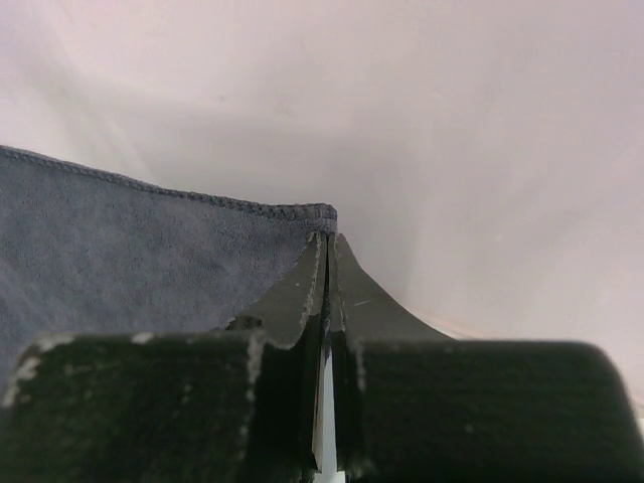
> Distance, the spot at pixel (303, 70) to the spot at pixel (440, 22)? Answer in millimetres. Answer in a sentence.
A straight line from the spot at pixel (303, 70) to the spot at pixel (440, 22) would be 76 mm long.
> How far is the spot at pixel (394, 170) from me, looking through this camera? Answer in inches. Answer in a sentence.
Along the camera's viewing axis, the spot at pixel (394, 170) is 9.3 in out.
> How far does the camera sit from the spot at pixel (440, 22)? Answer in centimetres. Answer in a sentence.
The distance from the camera to the spot at pixel (440, 22) is 16.7 cm.
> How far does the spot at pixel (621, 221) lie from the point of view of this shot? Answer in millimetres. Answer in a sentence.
From where the picture was taken, the spot at pixel (621, 221) is about 199 mm away.
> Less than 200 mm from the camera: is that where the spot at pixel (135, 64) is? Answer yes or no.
no
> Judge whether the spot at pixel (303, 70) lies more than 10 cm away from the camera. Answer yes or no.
yes
